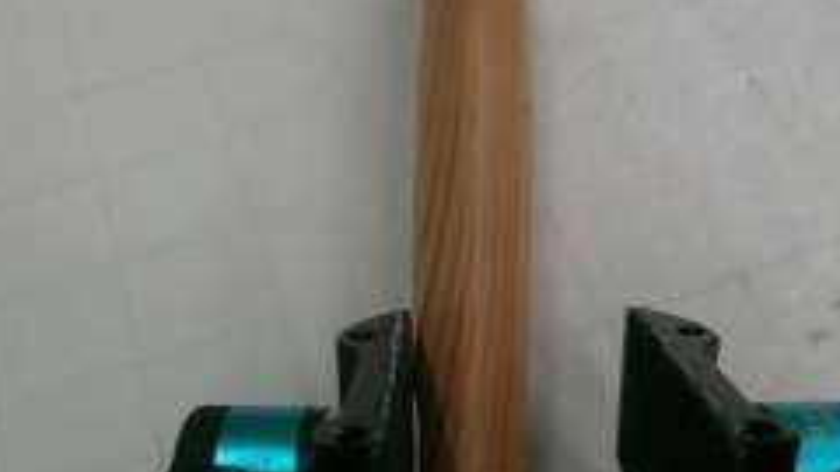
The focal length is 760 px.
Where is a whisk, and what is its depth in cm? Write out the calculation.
Pixel: (470, 260)
Endpoints: (414, 272), (526, 272)
Apparent size = 526 − 414 = 112 px
Actual size ≈ 1.5 cm
Distance from the camera = focal length × actual size / apparent size = 760 × 1.5 / 112 = 10.2 cm
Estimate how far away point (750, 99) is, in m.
0.139
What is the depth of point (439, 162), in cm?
10.5
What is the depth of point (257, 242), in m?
0.128
